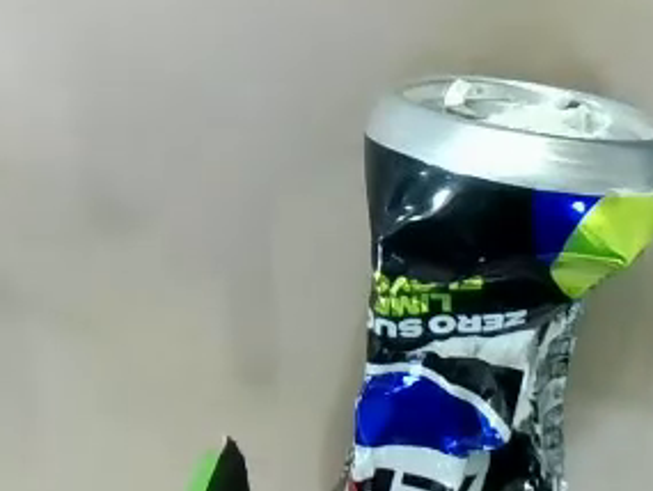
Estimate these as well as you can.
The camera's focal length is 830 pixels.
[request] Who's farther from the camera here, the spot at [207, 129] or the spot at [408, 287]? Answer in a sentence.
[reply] Of the pair the spot at [207, 129] and the spot at [408, 287], the one farther out is the spot at [207, 129].
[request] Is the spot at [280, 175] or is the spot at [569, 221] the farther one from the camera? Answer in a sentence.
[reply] Comparing the spot at [280, 175] with the spot at [569, 221], the object at greater depth is the spot at [280, 175].
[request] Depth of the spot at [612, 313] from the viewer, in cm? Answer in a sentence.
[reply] Along the camera's viewing axis, the spot at [612, 313] is 16.1 cm out.
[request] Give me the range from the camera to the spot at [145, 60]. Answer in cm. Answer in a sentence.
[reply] The z-distance from the camera to the spot at [145, 60] is 14.9 cm.
